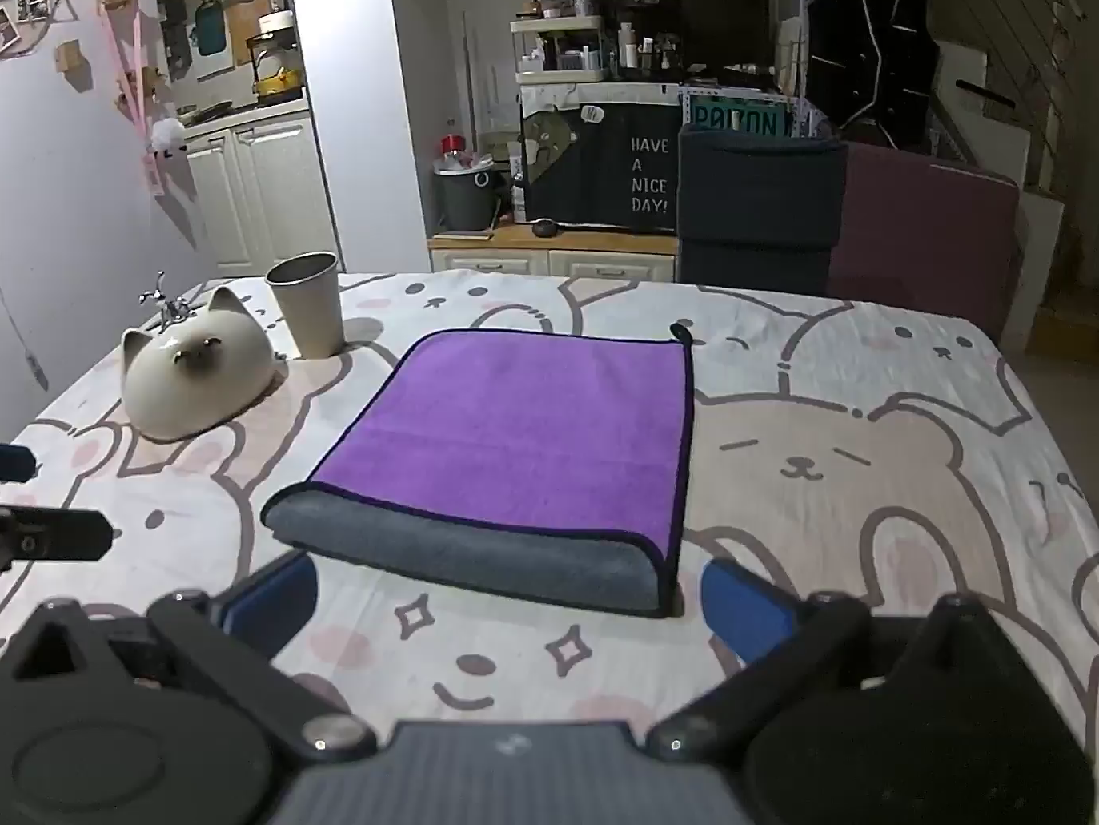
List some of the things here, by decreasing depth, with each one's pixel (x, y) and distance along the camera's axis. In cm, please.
- gray trash bin: [470, 199]; 228.5 cm
- green license plate: [707, 111]; 177.4 cm
- maroon sofa: [922, 233]; 154.6 cm
- dark chair: [764, 213]; 115.2 cm
- metal cup: [304, 287]; 58.2 cm
- white cat-shaped container: [187, 378]; 52.4 cm
- purple towel: [530, 464]; 47.3 cm

